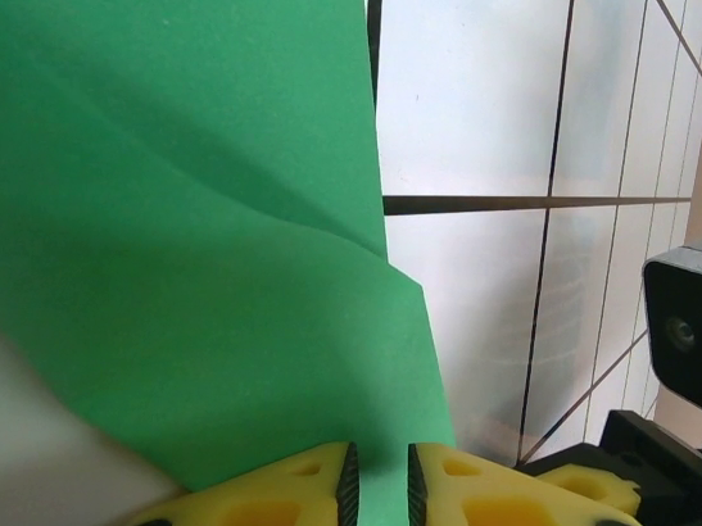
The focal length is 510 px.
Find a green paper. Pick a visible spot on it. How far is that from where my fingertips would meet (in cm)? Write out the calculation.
Where the fingertips would meet: pixel (382, 464), depth ≈ 9.4 cm
Green paper: pixel (230, 338), depth ≈ 7.1 cm
Ahead = object depth - fingertip depth = 7.1 - 9.4 = -2.3 cm
Right of the fingertips ≈ -2.2 cm
Down from the fingertips ≈ -2.6 cm
Total distance = √(ahead² + right² + down²) = √((-2.3)² + (-2.2)² + (-2.6)²) = 4.1 cm
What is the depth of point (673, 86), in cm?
31.9
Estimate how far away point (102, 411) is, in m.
0.062
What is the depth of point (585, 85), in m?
0.185
